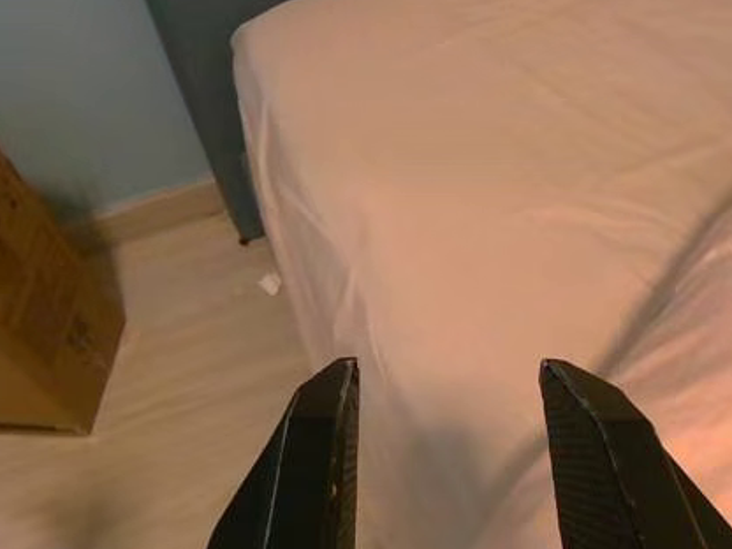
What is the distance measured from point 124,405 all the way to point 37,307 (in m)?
0.191

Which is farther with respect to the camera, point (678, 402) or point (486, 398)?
point (486, 398)

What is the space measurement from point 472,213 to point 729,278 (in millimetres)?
259

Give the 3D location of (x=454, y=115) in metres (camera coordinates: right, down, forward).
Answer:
(0.078, -0.137, 0.619)

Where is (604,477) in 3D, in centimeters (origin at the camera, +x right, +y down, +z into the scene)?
(2.8, 2.4, 8.2)

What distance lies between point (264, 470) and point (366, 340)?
417mm

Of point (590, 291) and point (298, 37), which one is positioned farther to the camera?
point (298, 37)

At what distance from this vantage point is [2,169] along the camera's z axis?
2.479 feet

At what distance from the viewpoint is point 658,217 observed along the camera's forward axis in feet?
1.631

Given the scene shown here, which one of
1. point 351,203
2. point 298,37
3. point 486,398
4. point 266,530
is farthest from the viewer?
point 298,37

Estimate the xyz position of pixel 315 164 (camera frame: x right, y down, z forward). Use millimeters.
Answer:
(-42, -92, 612)

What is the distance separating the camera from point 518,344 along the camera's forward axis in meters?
0.446

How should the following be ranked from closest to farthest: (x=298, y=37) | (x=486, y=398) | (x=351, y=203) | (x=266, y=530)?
1. (x=266, y=530)
2. (x=486, y=398)
3. (x=351, y=203)
4. (x=298, y=37)

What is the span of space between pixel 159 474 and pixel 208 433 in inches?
2.93

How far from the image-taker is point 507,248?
50.3 centimetres

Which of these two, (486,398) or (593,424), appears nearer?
(593,424)

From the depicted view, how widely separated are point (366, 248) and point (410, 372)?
0.114 m

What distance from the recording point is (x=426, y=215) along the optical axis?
54.1cm

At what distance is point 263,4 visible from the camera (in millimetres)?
835

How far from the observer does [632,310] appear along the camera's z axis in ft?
1.457

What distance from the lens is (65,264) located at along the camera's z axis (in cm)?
86.2

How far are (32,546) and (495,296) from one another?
2.203 ft

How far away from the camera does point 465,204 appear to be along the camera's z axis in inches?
21.29
